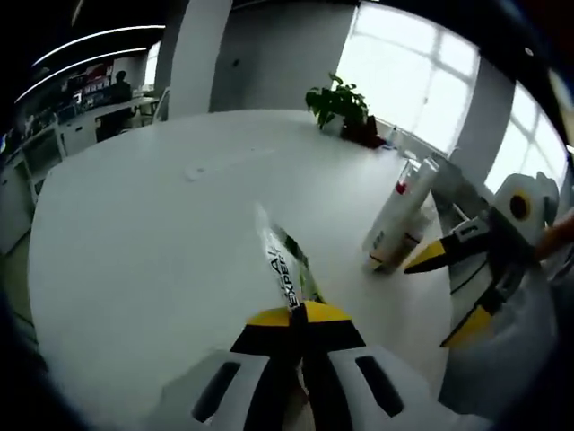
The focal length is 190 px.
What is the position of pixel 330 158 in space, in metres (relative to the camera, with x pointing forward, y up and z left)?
(0.635, 0.200, -0.139)

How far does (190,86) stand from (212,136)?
91.49 inches

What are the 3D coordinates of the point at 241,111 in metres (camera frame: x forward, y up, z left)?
(1.051, 0.658, 0.311)

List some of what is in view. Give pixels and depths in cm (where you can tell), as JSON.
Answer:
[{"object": "potted plant", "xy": [339, 101], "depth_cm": 84.1}, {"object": "white tube", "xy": [395, 220], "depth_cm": 21.3}, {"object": "flat sachet", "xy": [280, 262]}]

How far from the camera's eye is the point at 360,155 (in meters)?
0.787

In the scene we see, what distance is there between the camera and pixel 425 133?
179.6cm

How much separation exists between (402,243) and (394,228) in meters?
0.040

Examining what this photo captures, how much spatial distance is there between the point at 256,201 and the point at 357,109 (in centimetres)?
84.1

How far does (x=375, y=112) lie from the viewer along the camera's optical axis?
201.9cm

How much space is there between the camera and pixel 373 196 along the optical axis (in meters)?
0.484

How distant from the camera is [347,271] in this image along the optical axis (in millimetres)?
265

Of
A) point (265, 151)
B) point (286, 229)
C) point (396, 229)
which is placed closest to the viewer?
point (396, 229)

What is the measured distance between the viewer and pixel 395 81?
1.665 meters

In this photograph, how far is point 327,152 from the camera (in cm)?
69.2

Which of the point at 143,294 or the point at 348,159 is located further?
the point at 348,159

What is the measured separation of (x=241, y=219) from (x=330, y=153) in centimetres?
50.5

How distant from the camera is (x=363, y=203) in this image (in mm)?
440

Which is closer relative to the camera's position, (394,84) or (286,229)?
(286,229)
